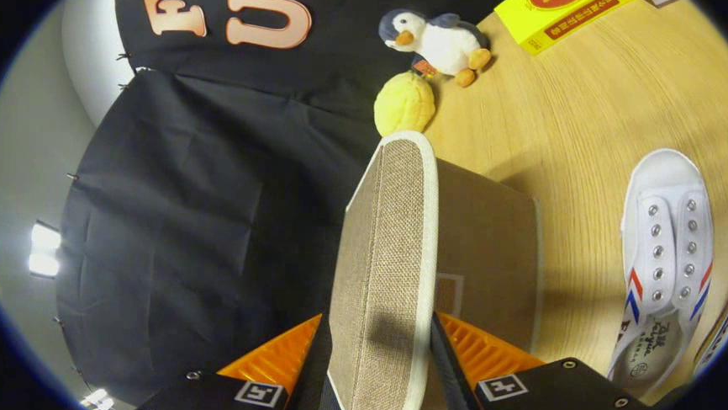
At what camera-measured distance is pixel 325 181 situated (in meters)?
1.130

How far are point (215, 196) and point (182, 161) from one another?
0.237m

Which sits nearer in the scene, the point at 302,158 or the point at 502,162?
the point at 502,162

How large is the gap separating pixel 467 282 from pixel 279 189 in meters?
0.975

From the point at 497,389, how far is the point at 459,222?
160mm

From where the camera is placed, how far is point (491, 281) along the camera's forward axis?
0.209 m

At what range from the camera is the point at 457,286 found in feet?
0.623

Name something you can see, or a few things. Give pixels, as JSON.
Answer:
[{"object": "tabletop", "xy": [609, 108]}]

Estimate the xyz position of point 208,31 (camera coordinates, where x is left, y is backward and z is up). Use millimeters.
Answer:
(591, -701, 735)

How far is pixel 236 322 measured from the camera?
88.1 centimetres

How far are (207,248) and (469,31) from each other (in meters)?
1.104

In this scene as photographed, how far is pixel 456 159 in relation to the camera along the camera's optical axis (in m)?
0.472

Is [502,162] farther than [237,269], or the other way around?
[237,269]

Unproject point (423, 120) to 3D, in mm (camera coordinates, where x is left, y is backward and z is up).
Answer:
(-128, -566, 210)

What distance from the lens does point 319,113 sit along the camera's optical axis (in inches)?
42.31

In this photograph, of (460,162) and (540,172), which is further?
(460,162)

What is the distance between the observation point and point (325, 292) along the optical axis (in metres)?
1.058

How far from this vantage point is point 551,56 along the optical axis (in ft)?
0.928
